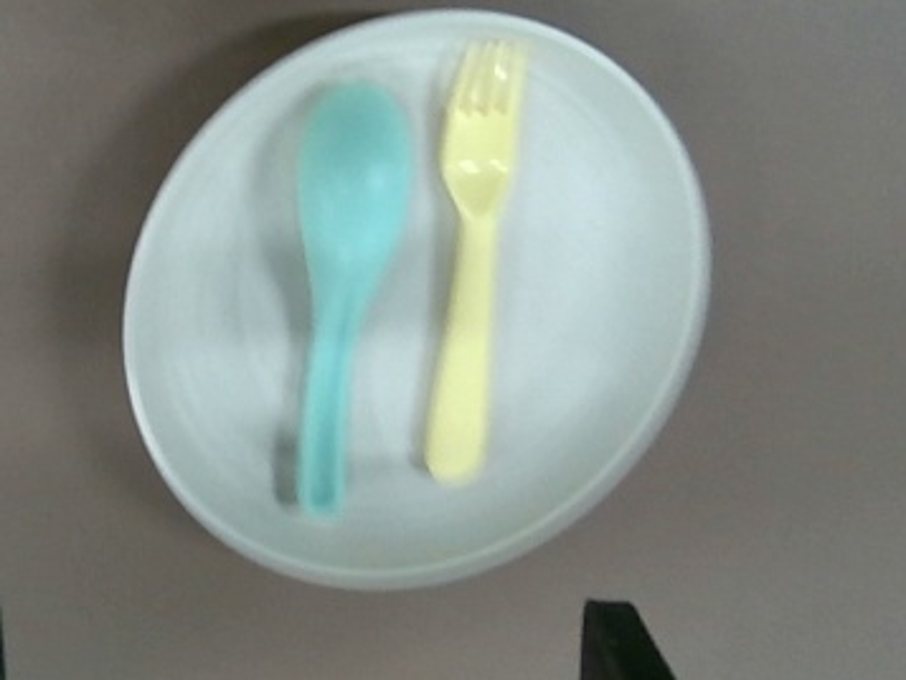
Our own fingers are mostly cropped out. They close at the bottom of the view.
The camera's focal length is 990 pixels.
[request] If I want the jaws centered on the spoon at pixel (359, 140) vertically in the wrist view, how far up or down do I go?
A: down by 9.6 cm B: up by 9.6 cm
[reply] B
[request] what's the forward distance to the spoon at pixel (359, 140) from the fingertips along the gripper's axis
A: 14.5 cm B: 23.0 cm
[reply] A
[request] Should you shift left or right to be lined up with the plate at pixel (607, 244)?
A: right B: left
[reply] A
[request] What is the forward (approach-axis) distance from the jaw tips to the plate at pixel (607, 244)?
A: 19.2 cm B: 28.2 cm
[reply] A
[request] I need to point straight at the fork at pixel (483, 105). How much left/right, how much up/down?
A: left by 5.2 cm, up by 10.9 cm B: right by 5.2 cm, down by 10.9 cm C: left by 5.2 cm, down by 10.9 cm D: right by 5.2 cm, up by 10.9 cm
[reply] D
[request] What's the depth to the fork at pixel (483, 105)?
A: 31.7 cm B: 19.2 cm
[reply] A
